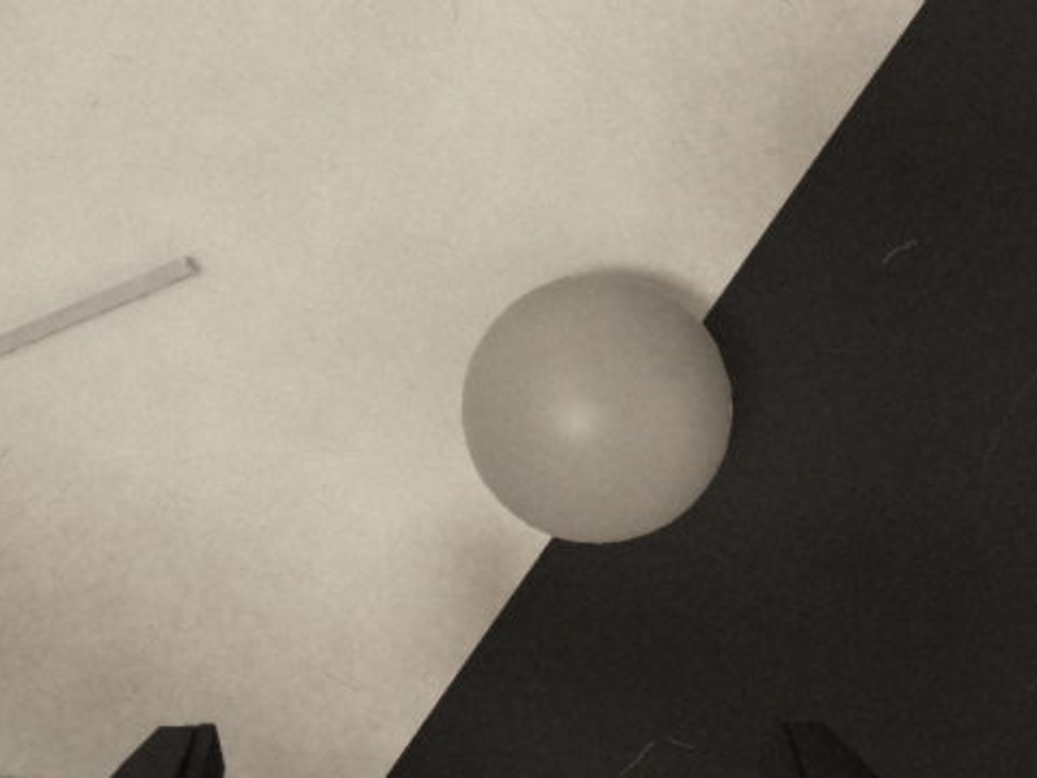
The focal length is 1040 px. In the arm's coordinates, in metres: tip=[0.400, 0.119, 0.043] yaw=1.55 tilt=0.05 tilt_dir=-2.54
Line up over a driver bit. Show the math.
Driver bit: at (89, 307)
Where the gripper would land: (498, 496)
Gap right in the image ≈ -0.072 m
Gap up in the image ≈ 0.017 m
Image right, in the arm's axes = (cos(yaw), sin(yaw)) = (cos(1.55), sin(1.55)) = (0.021, 1.000)
Image up, in the arm's axes = (-sin(yaw), cos(yaw)) = (-1.000, 0.021)
Move = gap right × image right + gap up × image up = -0.072 × (0.021, 1.000) + 0.017 × (-1.000, 0.021) = (-0.019, -0.072) m
Goal = tip + move = (0.400, 0.119) + (-0.019, -0.072) = (0.381, 0.047) m
Length of the move = √((-0.019)² + (-0.072)²) = 0.074 m
Lined up before moving (within 0.02 m)? 0.074 ≥ 0.02, so no
